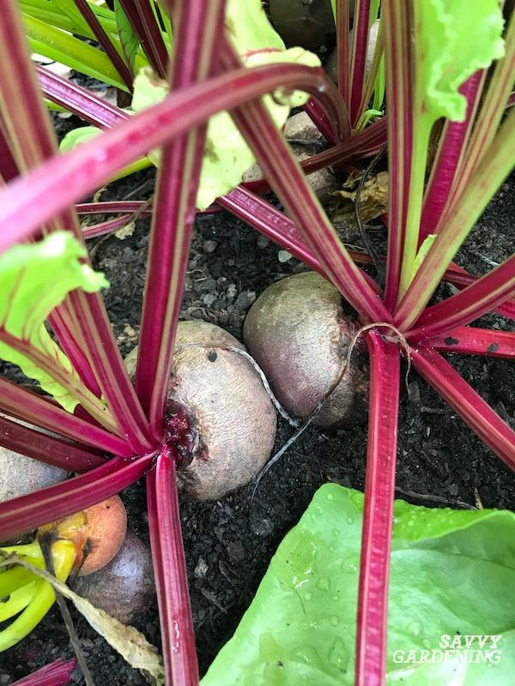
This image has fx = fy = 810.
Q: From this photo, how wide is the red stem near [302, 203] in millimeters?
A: 10
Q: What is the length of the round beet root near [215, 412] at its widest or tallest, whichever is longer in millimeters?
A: 75
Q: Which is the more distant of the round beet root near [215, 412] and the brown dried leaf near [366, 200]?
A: brown dried leaf
